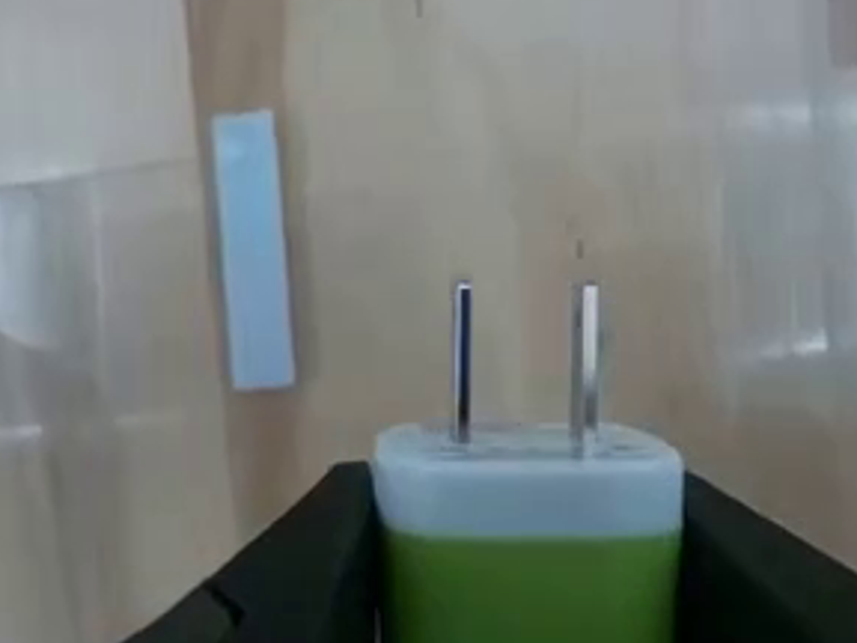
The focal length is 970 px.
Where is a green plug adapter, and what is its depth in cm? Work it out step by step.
Position in the image: (534, 638)
Opposite edges: (385, 556), (676, 556)
Span in the image = 676 - 385 = 291 px
Real span ~ 2.6 cm
Depth = focal length * real span / span in the image = 970 * 2.6 / 291 = 8.7 cm
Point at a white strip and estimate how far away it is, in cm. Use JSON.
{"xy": [245, 245], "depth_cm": 13.8}
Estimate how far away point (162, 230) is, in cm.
14.0
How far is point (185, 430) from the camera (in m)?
0.139
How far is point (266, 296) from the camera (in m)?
0.137
